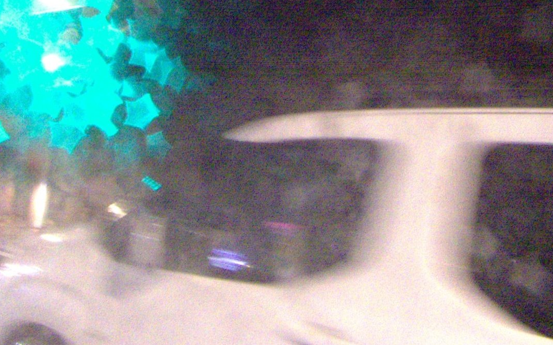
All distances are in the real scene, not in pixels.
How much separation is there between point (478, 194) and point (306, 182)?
55cm

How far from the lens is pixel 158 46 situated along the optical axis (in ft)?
44.5

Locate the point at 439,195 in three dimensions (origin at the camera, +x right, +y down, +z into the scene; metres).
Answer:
(0.45, 0.06, 1.40)

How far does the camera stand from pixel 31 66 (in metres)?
15.9

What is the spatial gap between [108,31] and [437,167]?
540 inches

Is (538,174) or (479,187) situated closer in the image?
(538,174)

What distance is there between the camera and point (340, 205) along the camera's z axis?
1850mm

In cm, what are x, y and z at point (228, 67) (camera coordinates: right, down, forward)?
(-105, -225, 1132)

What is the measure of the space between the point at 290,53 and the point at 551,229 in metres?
9.99

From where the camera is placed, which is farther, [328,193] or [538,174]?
[328,193]

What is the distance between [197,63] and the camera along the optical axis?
11802 mm

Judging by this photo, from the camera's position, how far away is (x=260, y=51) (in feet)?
39.6

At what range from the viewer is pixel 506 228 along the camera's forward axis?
1.41 metres

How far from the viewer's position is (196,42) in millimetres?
11156

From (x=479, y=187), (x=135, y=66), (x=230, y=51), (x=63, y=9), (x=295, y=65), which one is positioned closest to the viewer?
(x=479, y=187)

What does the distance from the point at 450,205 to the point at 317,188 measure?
0.48 m

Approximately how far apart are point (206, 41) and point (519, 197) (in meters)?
11.0

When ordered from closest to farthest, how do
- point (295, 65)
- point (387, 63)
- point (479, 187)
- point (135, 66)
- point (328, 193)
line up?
point (479, 187), point (328, 193), point (387, 63), point (295, 65), point (135, 66)

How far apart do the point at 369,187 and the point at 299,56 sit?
971cm

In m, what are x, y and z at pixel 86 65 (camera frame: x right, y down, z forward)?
(-3.02, -1.66, 8.17)

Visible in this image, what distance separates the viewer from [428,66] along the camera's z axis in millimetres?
9226

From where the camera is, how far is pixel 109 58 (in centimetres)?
1407

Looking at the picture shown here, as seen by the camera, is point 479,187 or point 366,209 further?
point 366,209
